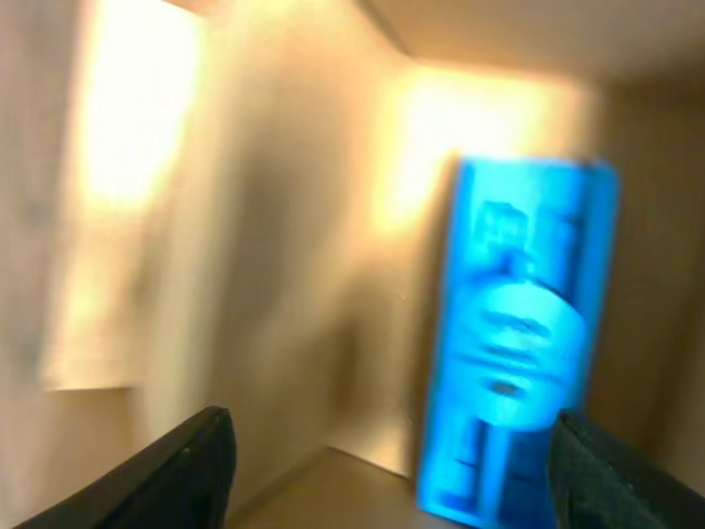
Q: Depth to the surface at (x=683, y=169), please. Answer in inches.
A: The depth is 6.4 in.
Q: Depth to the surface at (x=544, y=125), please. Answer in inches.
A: The depth is 7.2 in.
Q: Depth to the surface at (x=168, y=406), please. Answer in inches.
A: The depth is 5.6 in.
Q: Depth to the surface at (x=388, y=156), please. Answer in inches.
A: The depth is 8.2 in.
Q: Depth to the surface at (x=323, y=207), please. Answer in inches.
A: The depth is 7.3 in.
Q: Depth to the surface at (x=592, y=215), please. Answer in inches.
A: The depth is 5.9 in.
